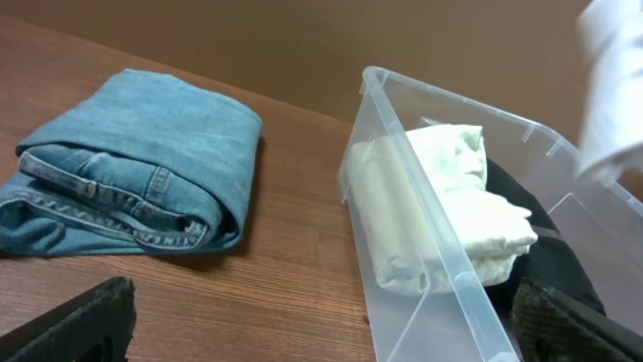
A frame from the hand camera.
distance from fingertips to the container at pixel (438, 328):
15.0 cm.
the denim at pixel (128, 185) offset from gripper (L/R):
Left by 14.4 cm.
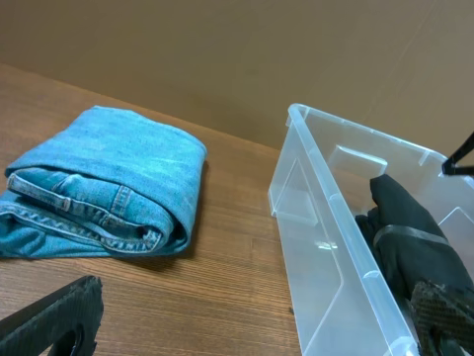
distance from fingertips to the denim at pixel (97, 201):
23.6 cm.
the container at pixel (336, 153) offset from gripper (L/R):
Right by 11.2 cm.
